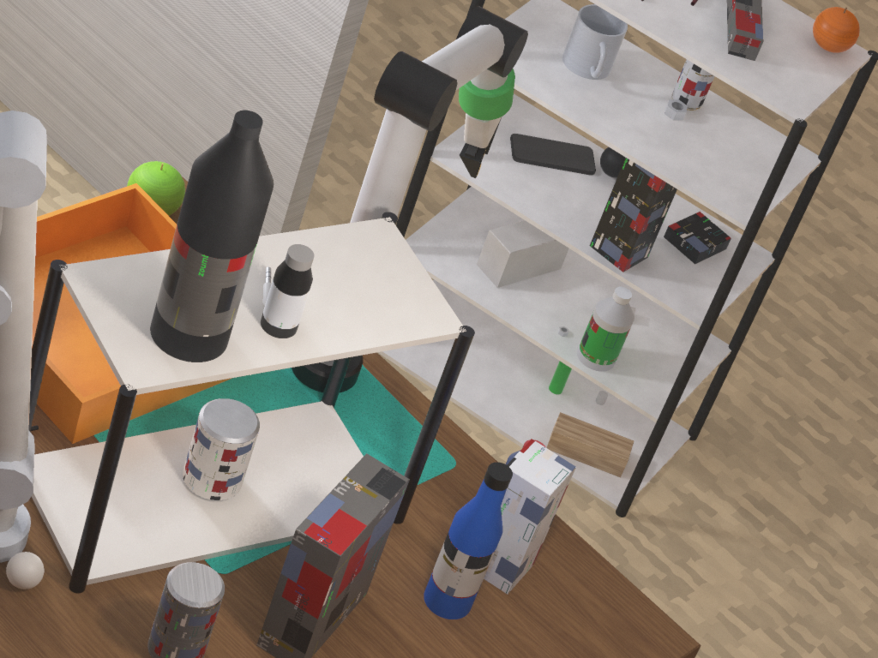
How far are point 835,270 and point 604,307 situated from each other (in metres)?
0.98

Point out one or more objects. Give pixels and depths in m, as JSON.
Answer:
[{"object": "box", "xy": [333, 559], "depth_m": 2.808}]

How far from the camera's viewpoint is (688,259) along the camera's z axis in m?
4.22

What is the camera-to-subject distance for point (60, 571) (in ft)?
9.67

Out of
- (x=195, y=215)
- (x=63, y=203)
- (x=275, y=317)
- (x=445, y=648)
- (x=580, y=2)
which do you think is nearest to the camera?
(x=195, y=215)

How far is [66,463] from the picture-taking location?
120.45 inches

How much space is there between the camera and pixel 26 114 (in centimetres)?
257.7

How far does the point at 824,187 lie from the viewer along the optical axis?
206.84 inches

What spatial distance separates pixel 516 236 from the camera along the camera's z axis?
436.3cm

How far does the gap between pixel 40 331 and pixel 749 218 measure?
1418 mm

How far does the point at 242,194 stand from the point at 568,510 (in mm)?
1838

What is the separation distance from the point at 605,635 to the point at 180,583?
1.887ft

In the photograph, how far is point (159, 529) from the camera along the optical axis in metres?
3.02

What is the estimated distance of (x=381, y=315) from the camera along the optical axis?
9.584ft

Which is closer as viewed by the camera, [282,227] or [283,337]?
[283,337]

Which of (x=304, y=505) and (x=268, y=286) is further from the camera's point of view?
(x=304, y=505)

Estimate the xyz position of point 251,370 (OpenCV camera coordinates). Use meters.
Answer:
(-0.207, 0.046, 2.802)

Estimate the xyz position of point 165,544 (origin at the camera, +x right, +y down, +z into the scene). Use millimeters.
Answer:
(-325, 256, 3007)
